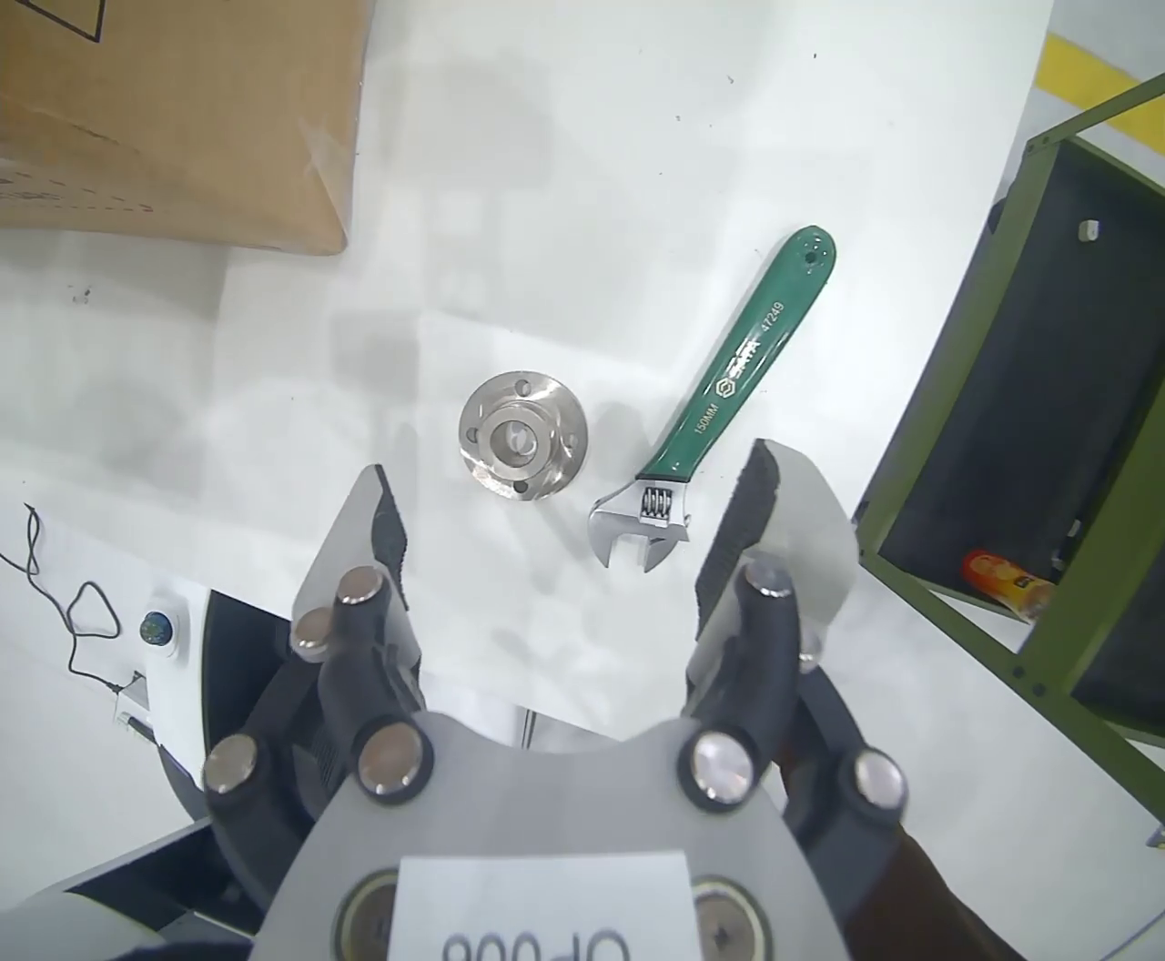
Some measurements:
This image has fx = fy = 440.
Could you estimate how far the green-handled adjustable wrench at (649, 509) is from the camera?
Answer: ~18.5 cm.
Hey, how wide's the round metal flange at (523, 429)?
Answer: ~5.7 cm.
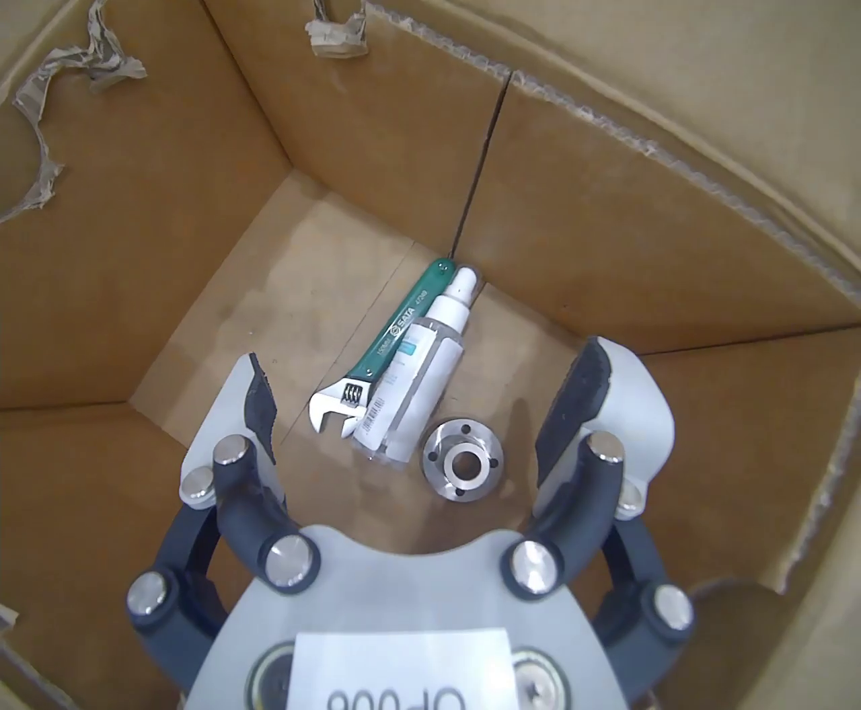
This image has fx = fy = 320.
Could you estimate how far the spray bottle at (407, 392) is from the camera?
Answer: ~19.5 cm.
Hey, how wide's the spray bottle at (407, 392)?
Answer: ~3.7 cm.
